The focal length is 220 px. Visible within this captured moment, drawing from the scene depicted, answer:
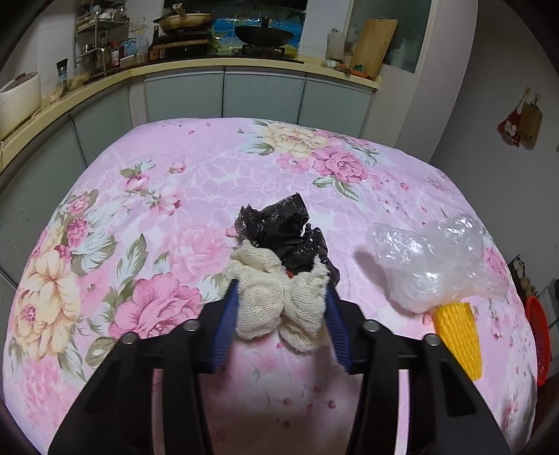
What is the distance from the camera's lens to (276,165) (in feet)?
0.79

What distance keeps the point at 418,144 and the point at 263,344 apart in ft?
3.65

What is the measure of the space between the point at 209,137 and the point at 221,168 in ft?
0.24

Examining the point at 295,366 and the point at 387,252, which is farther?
the point at 387,252

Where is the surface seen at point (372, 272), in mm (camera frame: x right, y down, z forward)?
(77, 33, 164)

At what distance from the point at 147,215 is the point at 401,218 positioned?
0.862ft

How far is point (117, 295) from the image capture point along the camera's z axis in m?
0.12

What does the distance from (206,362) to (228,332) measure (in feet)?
0.08

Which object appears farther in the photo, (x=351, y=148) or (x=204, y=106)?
(x=204, y=106)

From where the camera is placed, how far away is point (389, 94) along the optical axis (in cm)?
76.6

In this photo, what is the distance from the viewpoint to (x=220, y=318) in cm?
8.2

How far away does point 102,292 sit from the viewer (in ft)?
0.37

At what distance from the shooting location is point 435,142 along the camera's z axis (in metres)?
0.82

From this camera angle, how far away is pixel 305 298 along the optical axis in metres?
0.10

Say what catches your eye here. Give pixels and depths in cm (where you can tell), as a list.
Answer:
- yellow foam net (458,336)
- clear plastic bag (437,270)
- cream cloth wad (276,308): 10.3 cm
- kitchen counter (244,62): 68.7 cm
- pink floral tablecloth (182,196): 18.5 cm
- crumpled black plastic bag (287,238): 12.7 cm

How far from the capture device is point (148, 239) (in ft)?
0.49

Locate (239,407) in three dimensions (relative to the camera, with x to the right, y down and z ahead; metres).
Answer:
(-0.022, 0.098, 0.089)

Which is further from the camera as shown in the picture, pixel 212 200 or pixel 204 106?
pixel 204 106
